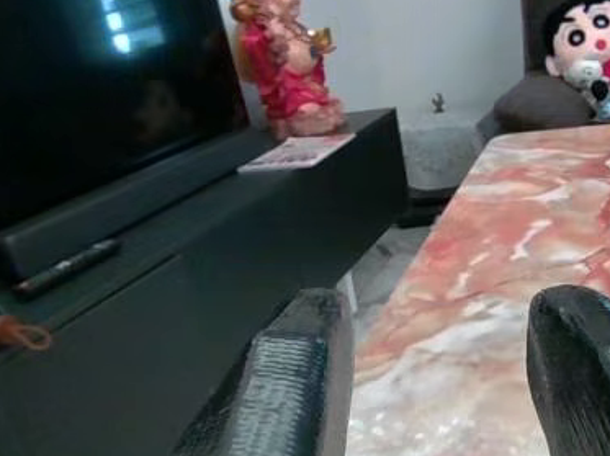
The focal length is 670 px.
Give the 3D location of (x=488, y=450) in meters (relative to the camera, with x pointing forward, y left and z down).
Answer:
(0.278, -0.080, 0.097)

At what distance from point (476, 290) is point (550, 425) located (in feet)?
1.134

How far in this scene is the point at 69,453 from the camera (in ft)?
3.123

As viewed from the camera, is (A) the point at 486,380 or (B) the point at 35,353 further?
(B) the point at 35,353

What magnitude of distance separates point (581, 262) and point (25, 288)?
86.9 cm

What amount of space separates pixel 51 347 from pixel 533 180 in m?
0.671

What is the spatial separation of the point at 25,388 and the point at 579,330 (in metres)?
0.936

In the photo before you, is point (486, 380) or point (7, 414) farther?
point (7, 414)

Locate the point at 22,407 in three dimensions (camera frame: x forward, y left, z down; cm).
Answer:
(89.9, 36.0, 23.3)

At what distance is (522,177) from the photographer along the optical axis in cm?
63.5

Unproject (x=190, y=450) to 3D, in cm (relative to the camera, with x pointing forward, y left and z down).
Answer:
(6.3, 1.0, 2.1)

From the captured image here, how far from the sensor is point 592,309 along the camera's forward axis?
3.16 inches

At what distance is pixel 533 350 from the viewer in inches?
3.78

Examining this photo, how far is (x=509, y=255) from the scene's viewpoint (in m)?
0.465

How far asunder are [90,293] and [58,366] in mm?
124

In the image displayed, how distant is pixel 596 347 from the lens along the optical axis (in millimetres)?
71

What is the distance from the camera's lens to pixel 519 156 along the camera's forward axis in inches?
28.16

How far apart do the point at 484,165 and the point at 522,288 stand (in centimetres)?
31.3

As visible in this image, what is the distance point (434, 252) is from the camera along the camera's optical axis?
0.505 metres

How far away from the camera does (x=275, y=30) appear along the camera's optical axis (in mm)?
1775
